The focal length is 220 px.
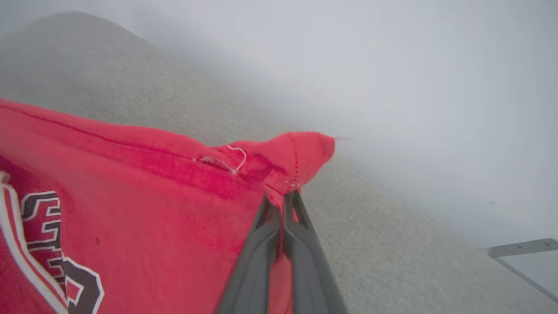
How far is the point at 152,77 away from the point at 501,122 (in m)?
0.495

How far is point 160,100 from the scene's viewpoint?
12.86 inches

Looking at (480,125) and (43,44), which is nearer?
(480,125)

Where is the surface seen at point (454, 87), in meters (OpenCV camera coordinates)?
(0.217, -0.086, 0.274)

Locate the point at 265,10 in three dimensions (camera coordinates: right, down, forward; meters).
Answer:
(-0.019, -0.214, 0.322)

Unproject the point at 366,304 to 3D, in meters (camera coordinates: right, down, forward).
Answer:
(0.092, 0.154, 0.233)

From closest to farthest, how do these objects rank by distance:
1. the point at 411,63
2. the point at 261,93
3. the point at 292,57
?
the point at 411,63 < the point at 292,57 < the point at 261,93

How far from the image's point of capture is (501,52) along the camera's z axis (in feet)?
0.716

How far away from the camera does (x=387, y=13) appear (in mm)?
246

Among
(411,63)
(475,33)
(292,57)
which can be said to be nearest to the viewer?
(475,33)

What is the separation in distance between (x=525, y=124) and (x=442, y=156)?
0.358ft

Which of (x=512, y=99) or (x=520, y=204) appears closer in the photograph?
(x=512, y=99)

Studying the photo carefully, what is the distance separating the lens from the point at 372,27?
268mm

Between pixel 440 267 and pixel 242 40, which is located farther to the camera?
pixel 242 40

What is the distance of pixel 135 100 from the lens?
1.057ft

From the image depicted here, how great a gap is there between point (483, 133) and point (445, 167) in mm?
79

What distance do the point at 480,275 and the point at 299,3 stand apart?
0.413 meters

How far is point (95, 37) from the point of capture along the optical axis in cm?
38.8

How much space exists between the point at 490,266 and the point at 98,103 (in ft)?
1.886

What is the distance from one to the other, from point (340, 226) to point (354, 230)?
0.70 inches

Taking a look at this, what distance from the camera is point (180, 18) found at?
424mm

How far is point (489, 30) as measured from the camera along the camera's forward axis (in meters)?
0.210

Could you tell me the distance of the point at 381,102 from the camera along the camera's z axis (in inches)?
13.62
